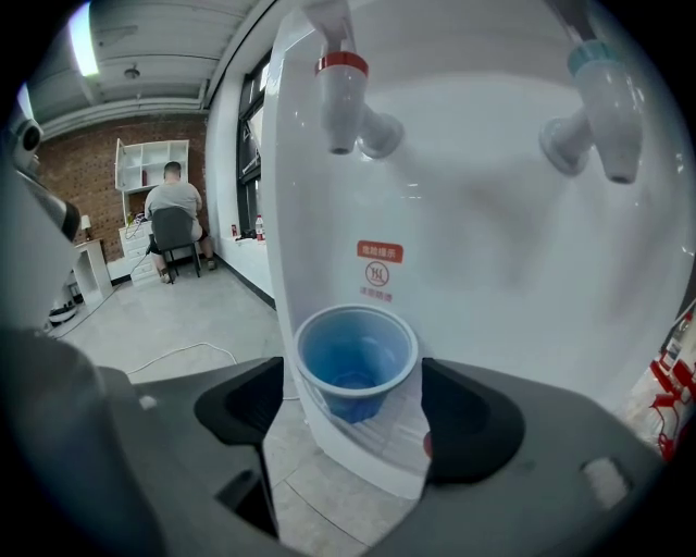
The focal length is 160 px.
- What's the camera depth reading for the surface at (x=335, y=283)? (Unit: cm) Number only.
= 13.3
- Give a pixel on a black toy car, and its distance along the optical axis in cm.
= black toy car not visible
- need distance the surface at (x=351, y=168) to the surface at (x=393, y=346)
(Unit: cm) Number only.
= 12.6
